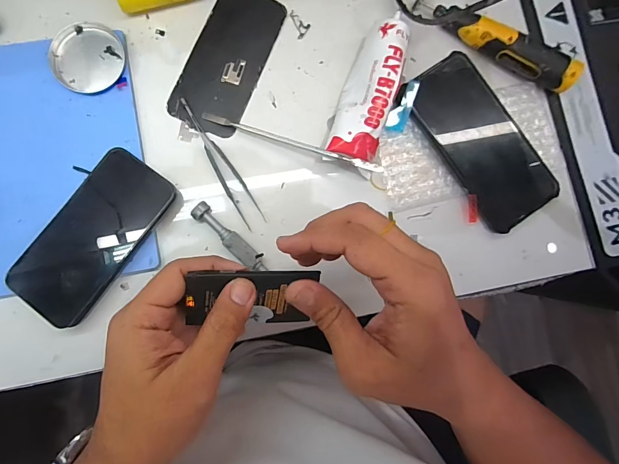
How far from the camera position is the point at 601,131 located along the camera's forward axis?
39.1 centimetres

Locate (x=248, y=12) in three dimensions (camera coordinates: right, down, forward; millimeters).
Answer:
(-60, -213, 340)

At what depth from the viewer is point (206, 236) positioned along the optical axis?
1.048 feet

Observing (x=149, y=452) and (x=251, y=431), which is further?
(x=251, y=431)

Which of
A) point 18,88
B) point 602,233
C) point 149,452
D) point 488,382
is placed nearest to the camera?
point 149,452

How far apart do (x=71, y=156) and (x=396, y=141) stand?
29.5 cm

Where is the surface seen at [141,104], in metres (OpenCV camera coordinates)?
(-0.157, -0.118, 0.317)

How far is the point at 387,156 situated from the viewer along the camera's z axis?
34.8cm

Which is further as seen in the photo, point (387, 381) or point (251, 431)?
point (251, 431)

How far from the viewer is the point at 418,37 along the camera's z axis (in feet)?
1.187

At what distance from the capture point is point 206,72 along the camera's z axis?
32.9cm

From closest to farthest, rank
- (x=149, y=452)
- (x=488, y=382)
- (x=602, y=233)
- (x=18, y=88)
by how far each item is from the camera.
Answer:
(x=149, y=452)
(x=488, y=382)
(x=18, y=88)
(x=602, y=233)

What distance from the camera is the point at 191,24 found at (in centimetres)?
33.0

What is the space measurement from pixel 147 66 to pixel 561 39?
412 mm

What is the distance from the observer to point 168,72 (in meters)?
0.323

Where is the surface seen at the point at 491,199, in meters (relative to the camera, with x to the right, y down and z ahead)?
(0.165, -0.031, 0.357)

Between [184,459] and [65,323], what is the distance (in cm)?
14.6

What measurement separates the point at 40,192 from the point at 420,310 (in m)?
0.311

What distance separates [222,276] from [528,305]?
1232 mm

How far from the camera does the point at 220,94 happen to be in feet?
1.081

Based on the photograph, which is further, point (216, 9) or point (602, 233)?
point (602, 233)

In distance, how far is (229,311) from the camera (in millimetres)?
217

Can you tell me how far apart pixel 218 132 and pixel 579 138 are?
0.355 m
